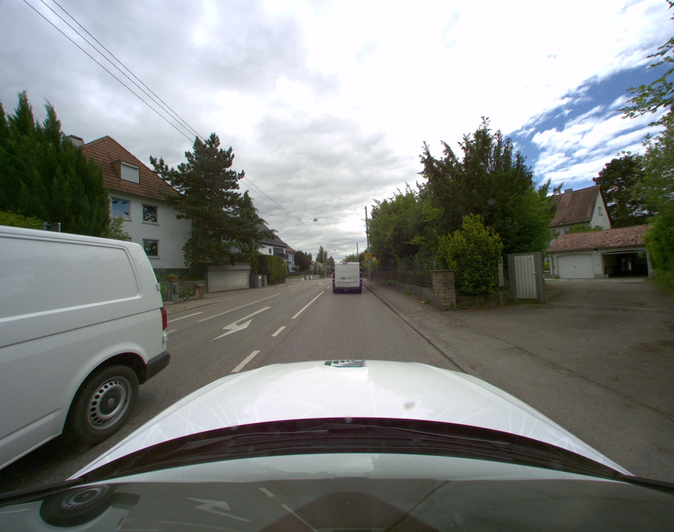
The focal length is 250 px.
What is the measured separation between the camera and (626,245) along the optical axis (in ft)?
66.3

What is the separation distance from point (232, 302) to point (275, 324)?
28.4 feet

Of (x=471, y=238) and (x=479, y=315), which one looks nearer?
(x=479, y=315)

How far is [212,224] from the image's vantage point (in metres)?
21.6

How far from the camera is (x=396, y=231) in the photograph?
50.1 feet

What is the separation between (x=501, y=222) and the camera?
30.7ft

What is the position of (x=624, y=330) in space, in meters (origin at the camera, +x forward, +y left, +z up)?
(4.99, -5.59, -1.30)

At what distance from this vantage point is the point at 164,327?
3101 mm

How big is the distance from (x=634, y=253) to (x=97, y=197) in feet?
131

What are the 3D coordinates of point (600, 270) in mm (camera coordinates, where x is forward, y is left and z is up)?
(21572, -22092, -462)

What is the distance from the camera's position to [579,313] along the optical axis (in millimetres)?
6675

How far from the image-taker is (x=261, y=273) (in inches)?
1163

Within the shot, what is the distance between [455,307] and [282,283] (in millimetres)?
29229

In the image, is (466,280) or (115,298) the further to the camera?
(466,280)

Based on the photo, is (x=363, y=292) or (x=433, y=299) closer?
(x=433, y=299)

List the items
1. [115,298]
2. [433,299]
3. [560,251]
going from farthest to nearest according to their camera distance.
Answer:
1. [560,251]
2. [433,299]
3. [115,298]

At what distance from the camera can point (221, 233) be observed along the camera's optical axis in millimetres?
23333

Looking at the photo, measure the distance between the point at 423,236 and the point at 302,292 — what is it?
28.5 ft

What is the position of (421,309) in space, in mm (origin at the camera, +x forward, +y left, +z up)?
(8440, -2659, -1477)

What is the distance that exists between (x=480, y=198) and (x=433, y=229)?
91.4 inches

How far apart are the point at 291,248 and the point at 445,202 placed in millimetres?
64088

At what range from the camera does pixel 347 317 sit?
784 centimetres

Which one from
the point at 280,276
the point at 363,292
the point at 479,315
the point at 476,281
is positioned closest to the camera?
the point at 479,315
